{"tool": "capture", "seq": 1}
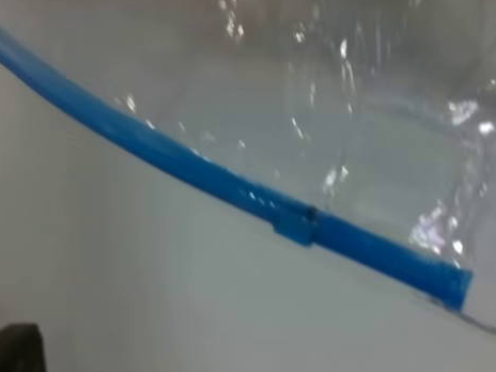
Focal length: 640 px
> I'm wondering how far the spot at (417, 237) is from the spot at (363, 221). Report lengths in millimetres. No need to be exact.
23 millimeters
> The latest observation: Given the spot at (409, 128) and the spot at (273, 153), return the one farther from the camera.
the spot at (273, 153)
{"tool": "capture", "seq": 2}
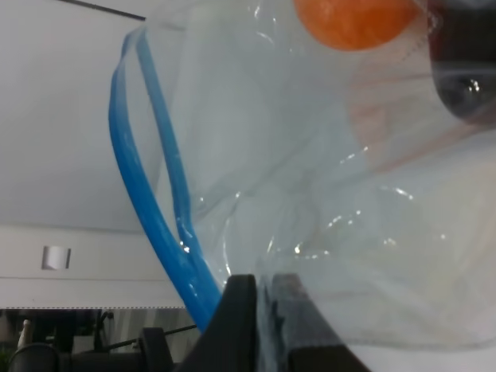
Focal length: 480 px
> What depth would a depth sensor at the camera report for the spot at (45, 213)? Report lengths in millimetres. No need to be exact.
1002 millimeters
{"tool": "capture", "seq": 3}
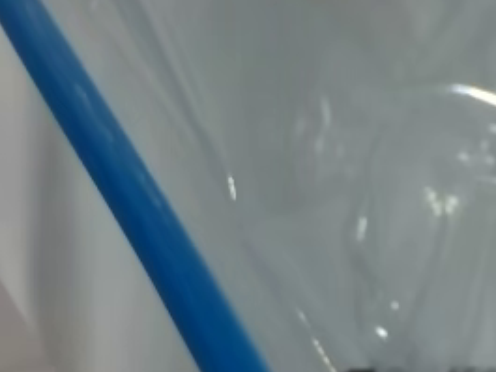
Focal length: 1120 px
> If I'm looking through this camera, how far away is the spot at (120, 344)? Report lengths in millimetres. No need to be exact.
540 millimeters
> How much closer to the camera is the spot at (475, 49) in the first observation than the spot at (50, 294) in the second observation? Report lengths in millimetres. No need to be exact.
1456 millimeters
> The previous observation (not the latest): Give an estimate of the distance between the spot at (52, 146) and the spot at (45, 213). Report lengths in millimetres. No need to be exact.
162 millimeters
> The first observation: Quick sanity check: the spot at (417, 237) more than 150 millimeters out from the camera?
yep
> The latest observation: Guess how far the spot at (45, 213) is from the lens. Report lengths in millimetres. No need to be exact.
642 millimeters
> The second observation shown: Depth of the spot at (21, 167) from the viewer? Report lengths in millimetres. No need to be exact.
928 millimeters
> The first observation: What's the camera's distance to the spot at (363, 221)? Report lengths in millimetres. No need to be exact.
227 millimeters
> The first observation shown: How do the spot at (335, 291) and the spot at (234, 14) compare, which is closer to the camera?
the spot at (335, 291)
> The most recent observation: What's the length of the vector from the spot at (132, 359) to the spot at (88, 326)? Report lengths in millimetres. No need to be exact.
60 millimeters
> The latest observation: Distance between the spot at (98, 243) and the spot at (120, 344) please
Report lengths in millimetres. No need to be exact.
53 millimeters
